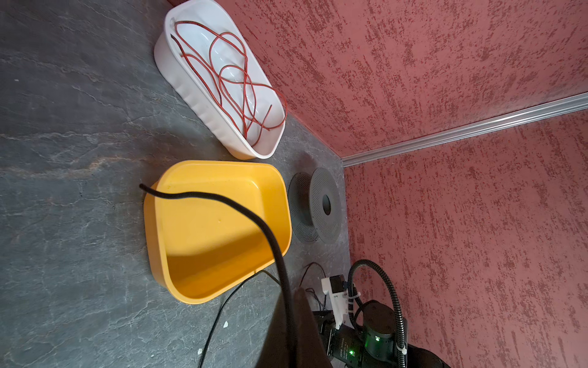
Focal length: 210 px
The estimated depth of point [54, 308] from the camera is 0.20 meters.
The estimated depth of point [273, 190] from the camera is 0.43 meters.
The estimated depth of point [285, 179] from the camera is 0.55 meters.
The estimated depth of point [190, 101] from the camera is 0.33 meters.
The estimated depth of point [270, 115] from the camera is 0.46 meters.
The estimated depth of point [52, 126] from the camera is 0.21 meters.
